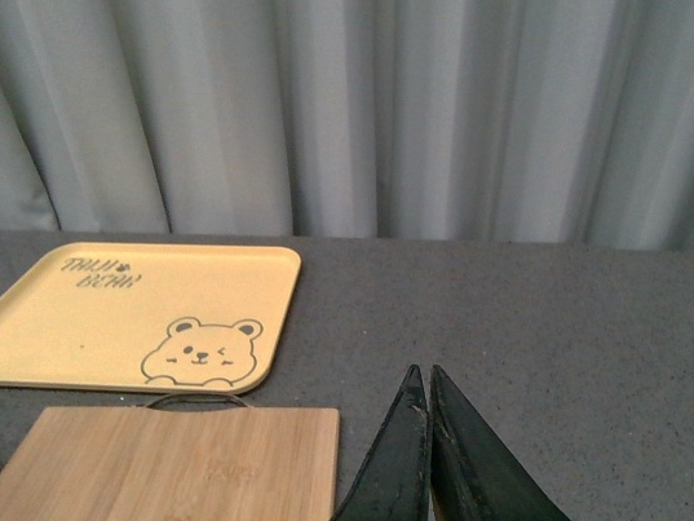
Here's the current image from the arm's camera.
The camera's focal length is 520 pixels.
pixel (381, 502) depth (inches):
2.6
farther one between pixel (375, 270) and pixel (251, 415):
pixel (375, 270)
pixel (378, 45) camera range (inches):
22.1
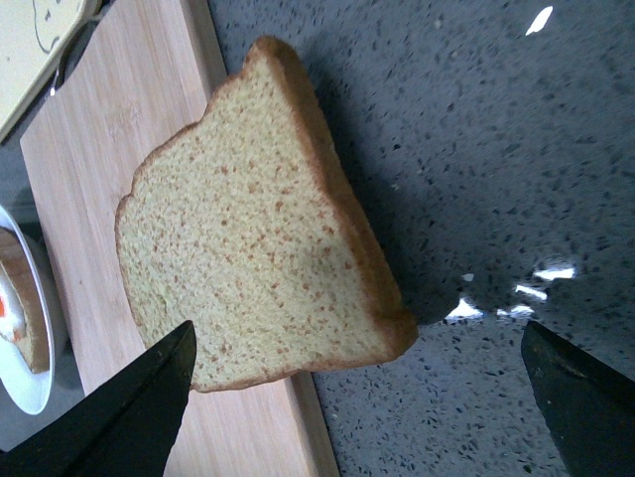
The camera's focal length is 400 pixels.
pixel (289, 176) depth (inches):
5.1
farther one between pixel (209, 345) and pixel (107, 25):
pixel (107, 25)
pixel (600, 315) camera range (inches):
4.2
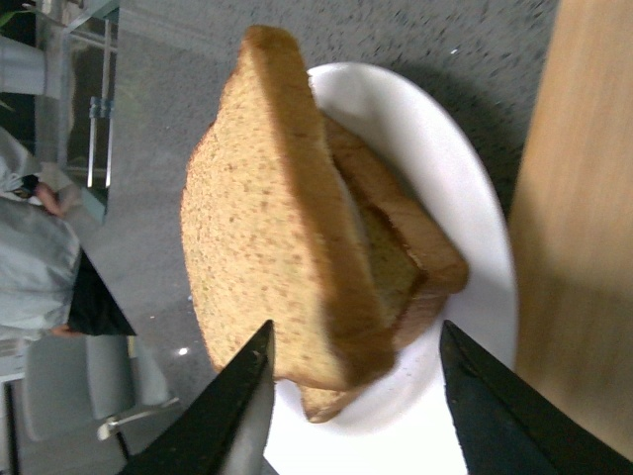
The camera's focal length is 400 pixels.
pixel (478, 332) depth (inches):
4.6
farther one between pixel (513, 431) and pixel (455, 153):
pixel (455, 153)
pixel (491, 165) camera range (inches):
5.3
